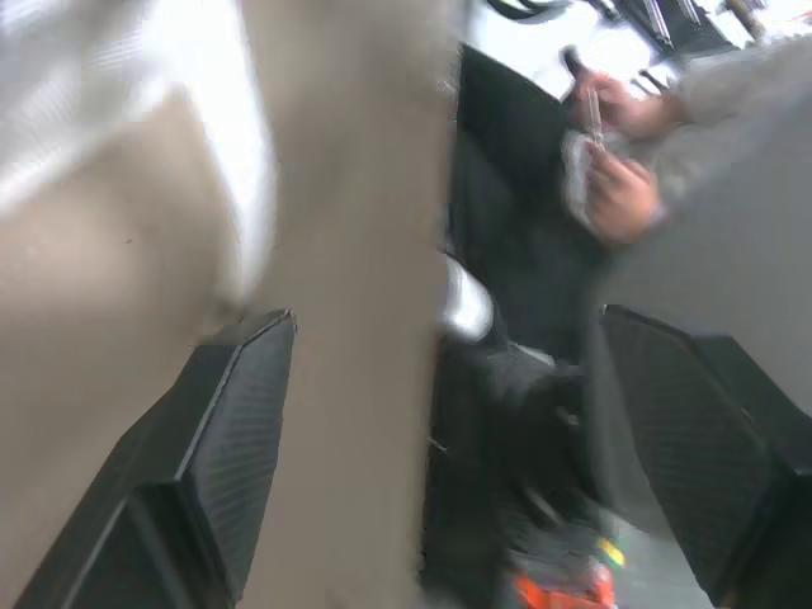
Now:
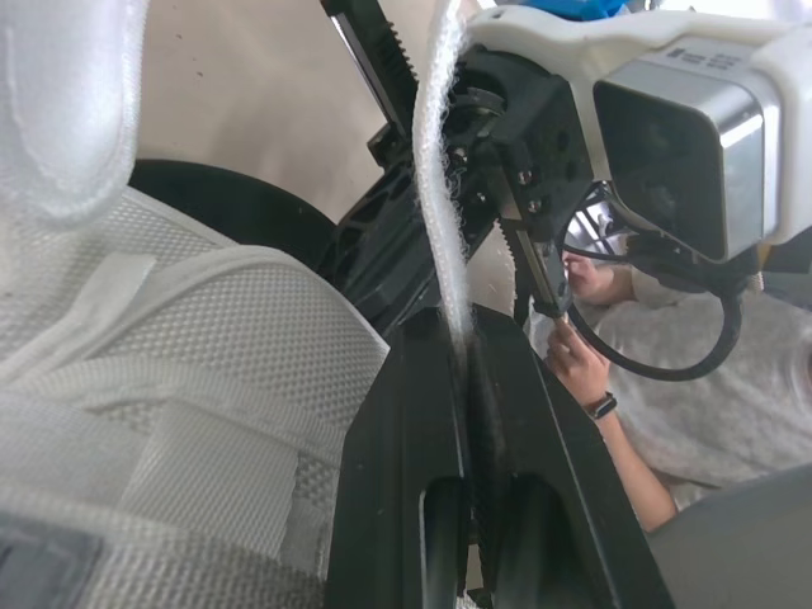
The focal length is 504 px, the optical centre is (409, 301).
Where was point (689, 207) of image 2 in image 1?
out of view
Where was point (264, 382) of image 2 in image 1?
out of view
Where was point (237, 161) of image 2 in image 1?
out of view
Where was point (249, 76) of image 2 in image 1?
out of view
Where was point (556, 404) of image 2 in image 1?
on the gripper
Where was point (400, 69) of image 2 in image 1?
out of view
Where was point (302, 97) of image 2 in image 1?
out of view
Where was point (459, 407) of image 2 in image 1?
on the gripper
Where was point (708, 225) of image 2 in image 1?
out of view
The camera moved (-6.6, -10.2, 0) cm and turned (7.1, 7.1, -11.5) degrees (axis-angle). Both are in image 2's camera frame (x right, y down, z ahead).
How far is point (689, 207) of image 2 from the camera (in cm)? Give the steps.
In image 1: out of view, so can't triangulate
Estimated depth: about 10.8 cm
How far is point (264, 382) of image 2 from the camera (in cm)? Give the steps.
In image 1: out of view, so can't triangulate
Estimated depth: about 8.8 cm
